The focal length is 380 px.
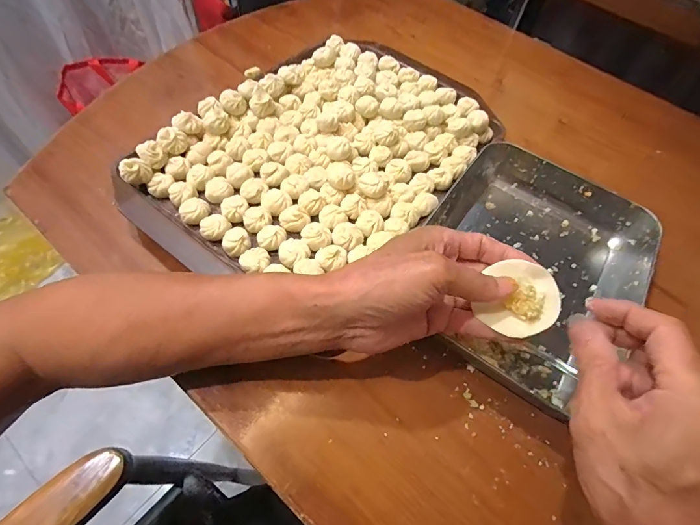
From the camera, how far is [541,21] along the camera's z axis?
2.357 feet

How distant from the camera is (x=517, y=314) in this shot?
0.263m

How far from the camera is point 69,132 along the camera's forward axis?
17.48 inches

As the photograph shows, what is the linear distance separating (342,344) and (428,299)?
2.65 inches

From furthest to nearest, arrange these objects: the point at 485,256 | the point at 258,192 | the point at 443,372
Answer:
the point at 258,192 → the point at 443,372 → the point at 485,256

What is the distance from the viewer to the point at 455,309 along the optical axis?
28.1 cm

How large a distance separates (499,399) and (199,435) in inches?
37.75

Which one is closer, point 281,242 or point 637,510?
point 637,510

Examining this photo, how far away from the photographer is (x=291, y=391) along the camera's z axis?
1.034 ft

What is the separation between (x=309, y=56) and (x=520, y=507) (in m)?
0.570

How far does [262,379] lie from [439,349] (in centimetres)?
15.7

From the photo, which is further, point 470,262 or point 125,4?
point 125,4

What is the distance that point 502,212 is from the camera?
0.430 m

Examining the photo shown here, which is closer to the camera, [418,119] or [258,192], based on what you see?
[258,192]

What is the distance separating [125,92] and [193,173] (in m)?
0.169

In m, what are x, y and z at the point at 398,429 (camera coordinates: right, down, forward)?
(0.039, 0.134, 0.300)

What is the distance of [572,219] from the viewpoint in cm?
43.0

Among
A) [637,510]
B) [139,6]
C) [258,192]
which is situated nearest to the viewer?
[637,510]

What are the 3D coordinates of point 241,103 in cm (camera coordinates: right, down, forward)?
(-12.7, -18.7, 44.1)

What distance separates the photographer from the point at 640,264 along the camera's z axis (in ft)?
1.190

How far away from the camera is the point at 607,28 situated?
27.22 inches

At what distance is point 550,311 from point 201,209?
320 millimetres

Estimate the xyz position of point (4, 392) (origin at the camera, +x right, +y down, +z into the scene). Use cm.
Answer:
(-22.6, 8.5, 24.6)
